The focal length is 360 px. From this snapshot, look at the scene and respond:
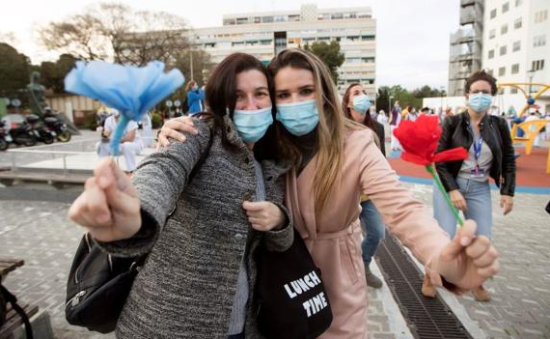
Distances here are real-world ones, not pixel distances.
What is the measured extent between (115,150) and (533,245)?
18.6 feet

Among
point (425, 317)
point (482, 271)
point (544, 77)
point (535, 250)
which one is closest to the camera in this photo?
point (482, 271)

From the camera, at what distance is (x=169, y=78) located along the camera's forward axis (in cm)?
88

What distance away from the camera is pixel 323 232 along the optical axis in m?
1.60

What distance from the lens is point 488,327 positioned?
116 inches

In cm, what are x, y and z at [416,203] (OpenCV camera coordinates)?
(52, 12, 130)

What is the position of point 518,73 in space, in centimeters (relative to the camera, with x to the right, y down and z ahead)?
(3082, -1208, 4464)

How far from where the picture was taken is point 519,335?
284cm

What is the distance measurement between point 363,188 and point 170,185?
0.80 metres

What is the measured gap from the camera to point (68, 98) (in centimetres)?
3619

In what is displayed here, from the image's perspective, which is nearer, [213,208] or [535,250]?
[213,208]

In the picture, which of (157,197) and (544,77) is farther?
(544,77)

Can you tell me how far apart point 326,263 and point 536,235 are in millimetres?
5130

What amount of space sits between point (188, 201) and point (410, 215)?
78 centimetres

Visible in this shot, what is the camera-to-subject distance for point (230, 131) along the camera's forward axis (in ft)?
4.42

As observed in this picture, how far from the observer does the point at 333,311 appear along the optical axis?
5.35 feet

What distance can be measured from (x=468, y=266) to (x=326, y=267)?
767 mm

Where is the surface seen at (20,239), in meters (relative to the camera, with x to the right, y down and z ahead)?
(-3.67, 1.00, 5.29)

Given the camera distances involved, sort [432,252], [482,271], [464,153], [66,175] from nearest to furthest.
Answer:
[482,271] → [432,252] → [464,153] → [66,175]

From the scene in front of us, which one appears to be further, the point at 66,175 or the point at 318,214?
the point at 66,175

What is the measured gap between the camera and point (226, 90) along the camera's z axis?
1.46 metres

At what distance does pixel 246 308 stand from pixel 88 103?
4179 cm

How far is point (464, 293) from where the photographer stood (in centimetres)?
95
